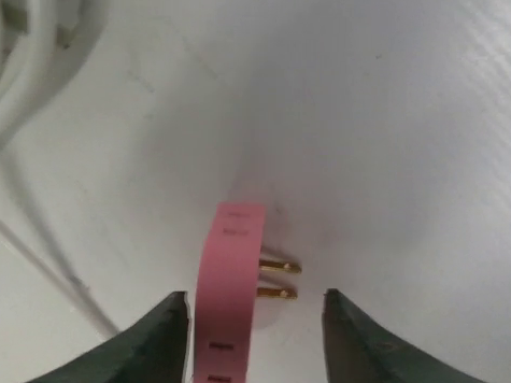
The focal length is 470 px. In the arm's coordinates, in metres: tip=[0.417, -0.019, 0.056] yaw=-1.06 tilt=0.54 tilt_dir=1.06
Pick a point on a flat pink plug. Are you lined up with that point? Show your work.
Flat pink plug: at (229, 306)
Where the gripper would land: (253, 297)
Offset right in the image ≈ 0.000 m
Offset up in the image ≈ 0.009 m
Image right, in the arm's axes = (cos(yaw), sin(yaw)) = (cos(-1.06), sin(-1.06)) = (0.489, -0.872)
Image up, in the arm's axes = (-sin(yaw), cos(yaw)) = (0.872, 0.489)
Move = offset right × image right + offset up × image up = 0.000 × (0.489, -0.872) + 0.009 × (0.872, 0.489) = (0.008, 0.004) m
New position = tip + move = (0.417, -0.019) + (0.008, 0.004) = (0.425, -0.015) m
Length of the move = √(0.008² + 0.004²) = 0.009 m
Lined up (within 0.02 m)? 0.009 < 0.02, so yes
